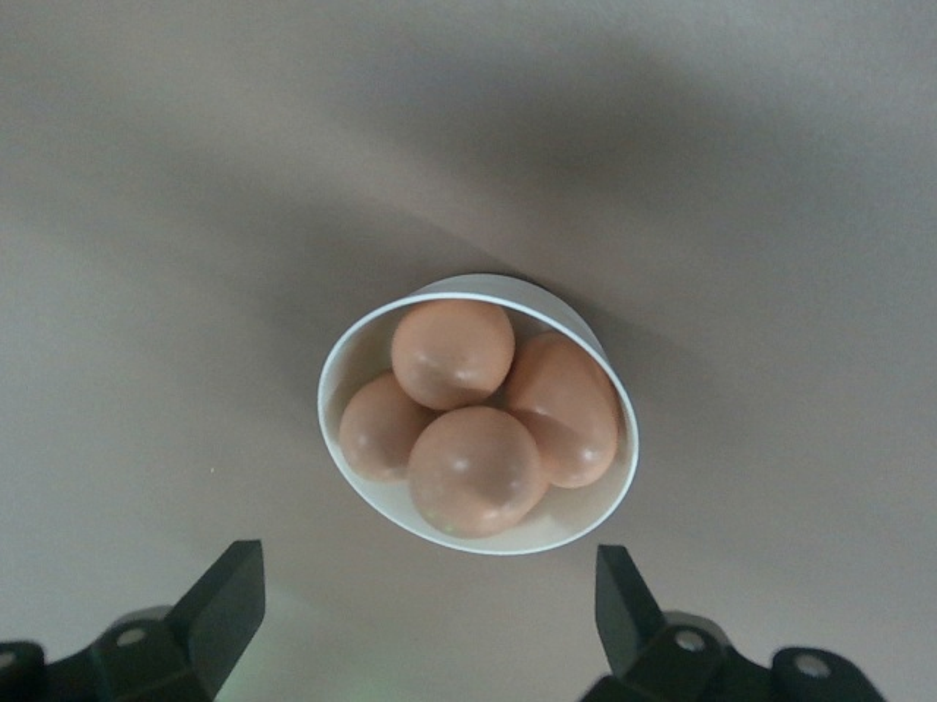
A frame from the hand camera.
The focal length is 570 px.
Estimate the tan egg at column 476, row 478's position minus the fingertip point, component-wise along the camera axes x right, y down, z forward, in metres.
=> (0.012, -0.021, 0.013)
